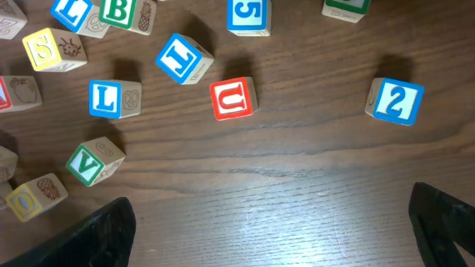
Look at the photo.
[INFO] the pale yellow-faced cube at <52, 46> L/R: left
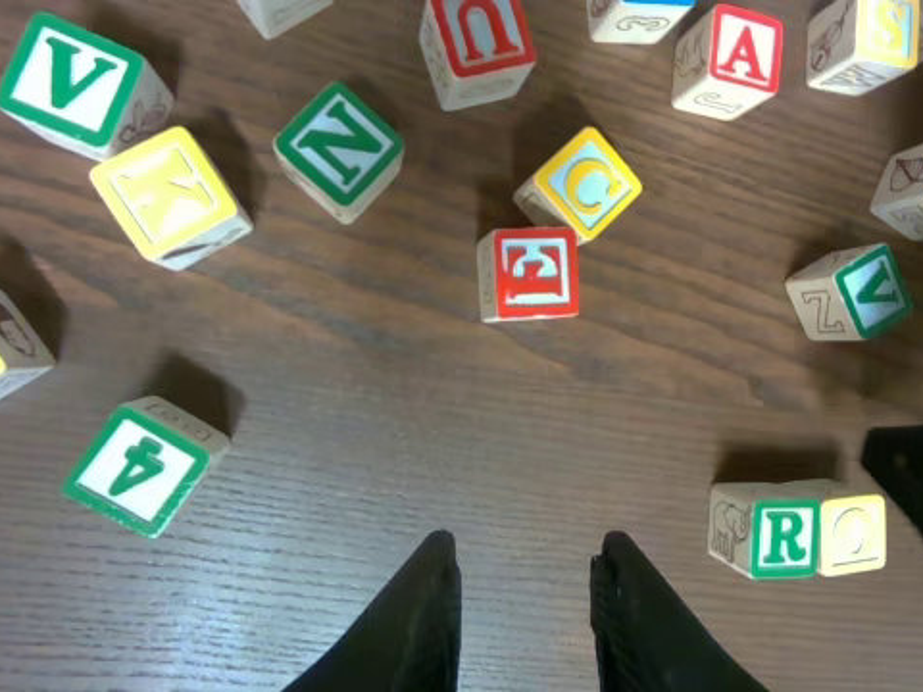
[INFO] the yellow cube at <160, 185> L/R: left
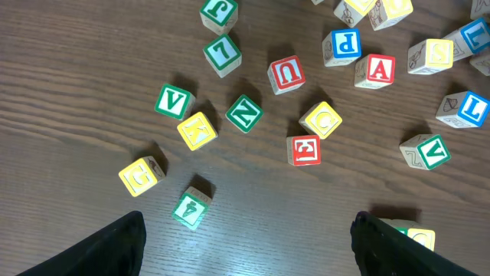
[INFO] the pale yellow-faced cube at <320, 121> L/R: right
